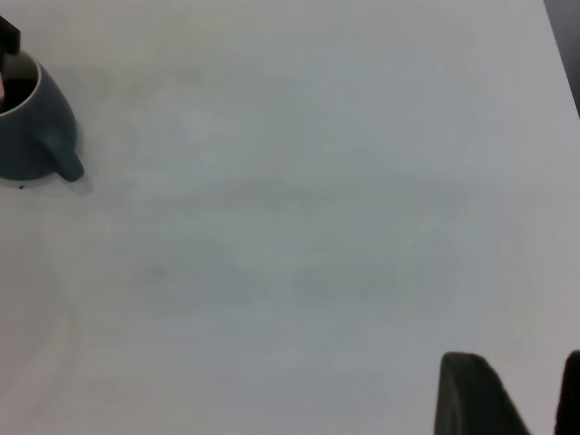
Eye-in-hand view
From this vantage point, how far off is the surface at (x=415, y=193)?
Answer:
560mm
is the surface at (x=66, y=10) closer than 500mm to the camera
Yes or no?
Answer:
No
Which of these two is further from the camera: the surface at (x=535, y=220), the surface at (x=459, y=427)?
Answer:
The surface at (x=535, y=220)
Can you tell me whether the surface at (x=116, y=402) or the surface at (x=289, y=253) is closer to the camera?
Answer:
The surface at (x=116, y=402)
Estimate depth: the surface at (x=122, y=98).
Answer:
605mm
